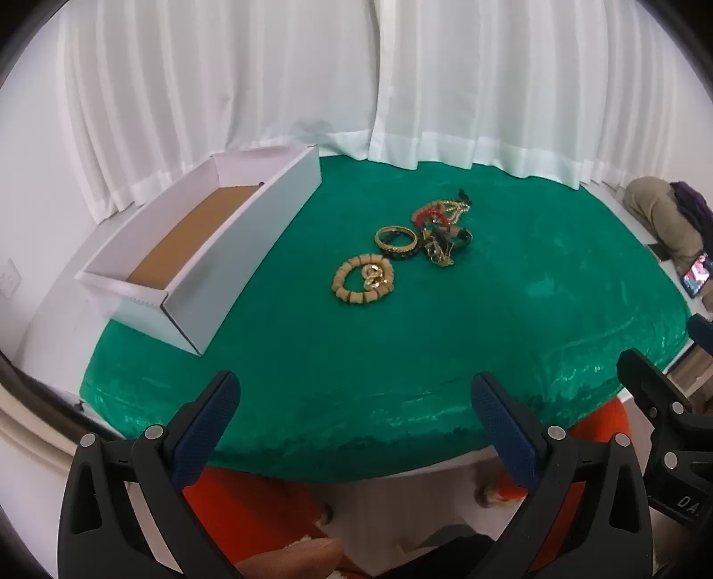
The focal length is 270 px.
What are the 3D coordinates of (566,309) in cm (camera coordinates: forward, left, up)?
(32.0, -31.6, -2.1)

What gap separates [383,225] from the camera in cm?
48.5

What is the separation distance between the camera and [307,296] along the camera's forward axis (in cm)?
37.2

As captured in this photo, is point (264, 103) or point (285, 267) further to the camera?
point (264, 103)

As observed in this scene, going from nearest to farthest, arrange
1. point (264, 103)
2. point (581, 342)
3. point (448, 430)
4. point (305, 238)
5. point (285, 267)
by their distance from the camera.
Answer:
point (448, 430)
point (581, 342)
point (285, 267)
point (305, 238)
point (264, 103)

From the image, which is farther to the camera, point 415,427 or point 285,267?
point 285,267

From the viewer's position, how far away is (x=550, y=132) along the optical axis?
1.839ft

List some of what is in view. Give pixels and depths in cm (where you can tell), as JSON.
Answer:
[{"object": "white open box", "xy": [201, 250], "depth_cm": 29.8}, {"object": "tan beaded bracelet", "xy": [362, 279]}, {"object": "green cloth", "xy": [401, 339], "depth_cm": 31.4}]

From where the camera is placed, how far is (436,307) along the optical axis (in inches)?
13.60

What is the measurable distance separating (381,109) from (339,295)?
58.5cm

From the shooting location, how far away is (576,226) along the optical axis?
1.565 feet

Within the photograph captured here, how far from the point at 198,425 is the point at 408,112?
2.424 feet

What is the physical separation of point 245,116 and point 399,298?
687mm

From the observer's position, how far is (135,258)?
44.3cm

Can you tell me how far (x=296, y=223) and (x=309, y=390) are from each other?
13.27 inches

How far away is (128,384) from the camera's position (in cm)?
27.2

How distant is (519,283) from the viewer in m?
0.365

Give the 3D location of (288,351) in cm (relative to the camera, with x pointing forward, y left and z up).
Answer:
(31.1, 7.6, -6.6)
